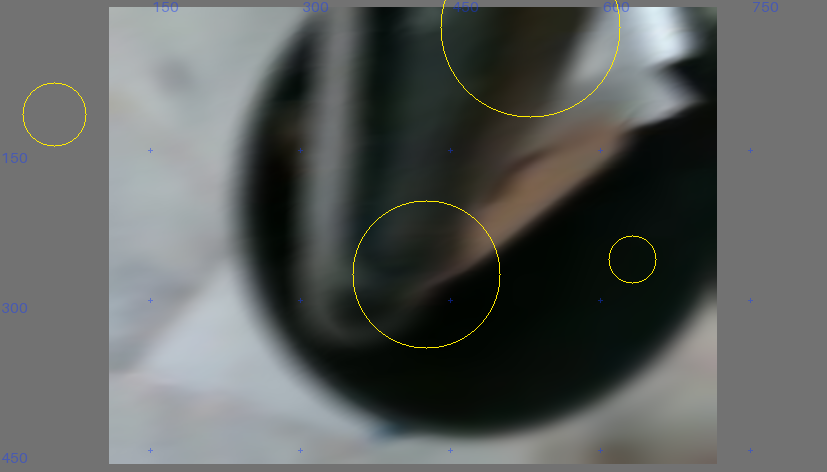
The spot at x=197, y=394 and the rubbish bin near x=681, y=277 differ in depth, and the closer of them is the rubbish bin near x=681, y=277.
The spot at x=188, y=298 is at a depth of 0.778 m.
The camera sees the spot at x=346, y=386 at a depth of 0.533 m.
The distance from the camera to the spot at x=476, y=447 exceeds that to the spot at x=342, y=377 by 0.342 m.
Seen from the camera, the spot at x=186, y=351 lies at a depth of 0.790 m.
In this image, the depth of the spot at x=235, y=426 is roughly 0.818 m.
